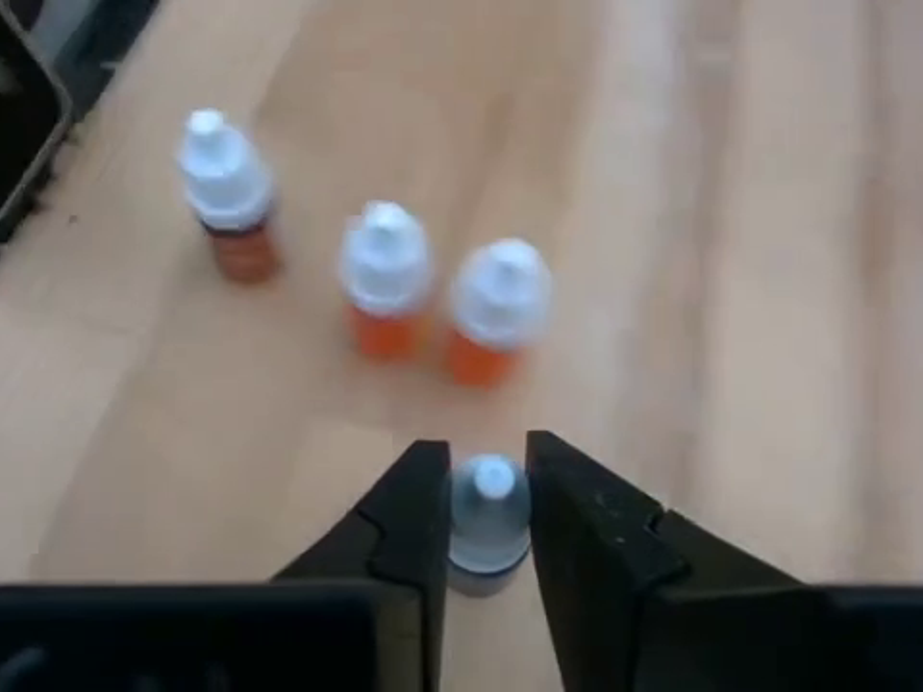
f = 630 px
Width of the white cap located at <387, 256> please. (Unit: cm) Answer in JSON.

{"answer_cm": 1.8}

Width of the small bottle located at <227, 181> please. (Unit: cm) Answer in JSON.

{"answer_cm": 1.8}

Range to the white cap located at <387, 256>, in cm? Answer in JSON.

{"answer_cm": 11.9}

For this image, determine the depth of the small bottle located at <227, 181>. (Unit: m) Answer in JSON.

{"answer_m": 0.127}

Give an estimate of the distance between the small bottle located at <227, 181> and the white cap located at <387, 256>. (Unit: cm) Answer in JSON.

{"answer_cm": 3.7}

